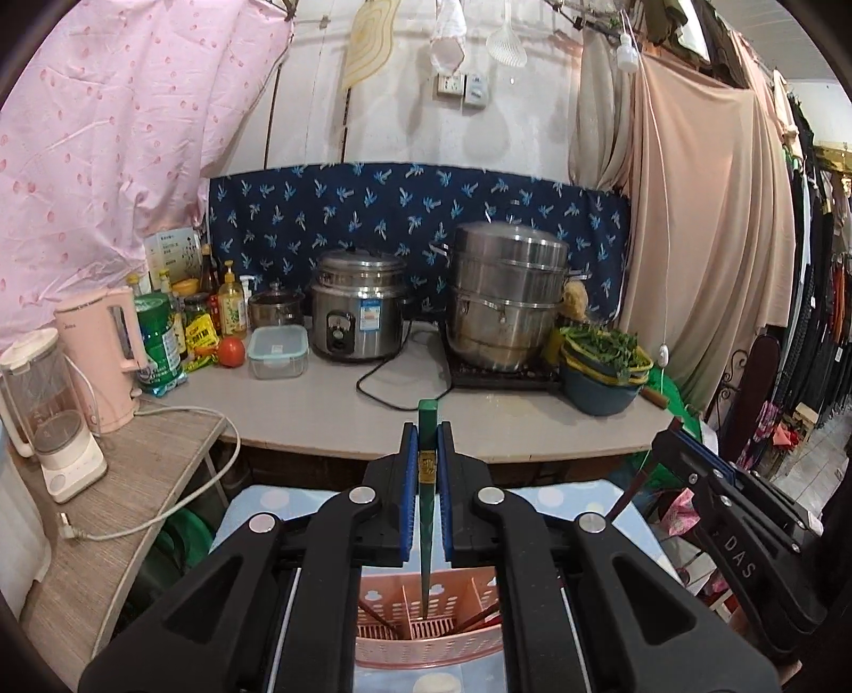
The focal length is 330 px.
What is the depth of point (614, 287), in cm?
94.2
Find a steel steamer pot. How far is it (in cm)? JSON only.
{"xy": [507, 270], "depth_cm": 65.1}
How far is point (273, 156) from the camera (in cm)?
91.8
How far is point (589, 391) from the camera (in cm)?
66.4
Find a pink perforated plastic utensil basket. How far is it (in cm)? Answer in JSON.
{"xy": [459, 595], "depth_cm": 25.5}
